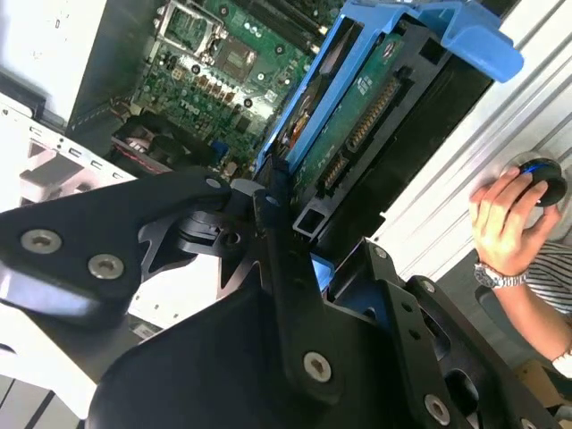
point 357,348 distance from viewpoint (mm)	83
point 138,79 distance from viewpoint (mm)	441
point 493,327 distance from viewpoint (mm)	1874
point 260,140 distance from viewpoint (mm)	475
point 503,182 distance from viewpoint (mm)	465
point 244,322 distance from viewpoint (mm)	77
